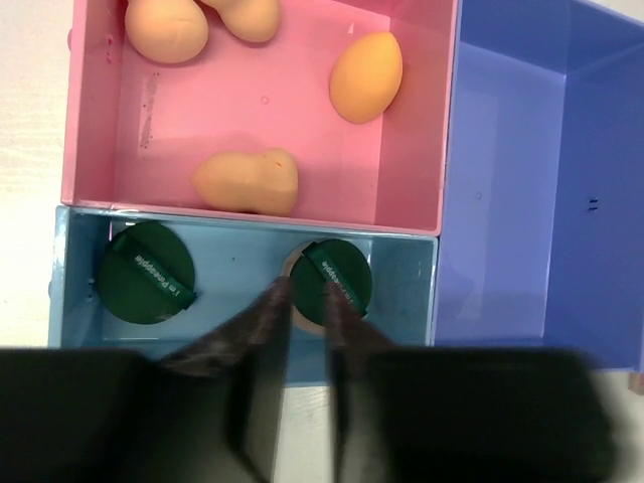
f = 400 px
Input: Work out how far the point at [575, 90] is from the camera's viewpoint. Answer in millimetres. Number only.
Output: 309
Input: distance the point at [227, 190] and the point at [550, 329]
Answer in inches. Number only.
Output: 10.9
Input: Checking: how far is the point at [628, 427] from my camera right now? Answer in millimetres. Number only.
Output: 367
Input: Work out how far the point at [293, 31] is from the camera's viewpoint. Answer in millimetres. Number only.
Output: 240
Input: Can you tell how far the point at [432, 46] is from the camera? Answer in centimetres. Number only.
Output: 21.4
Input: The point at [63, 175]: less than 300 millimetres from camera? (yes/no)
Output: Yes
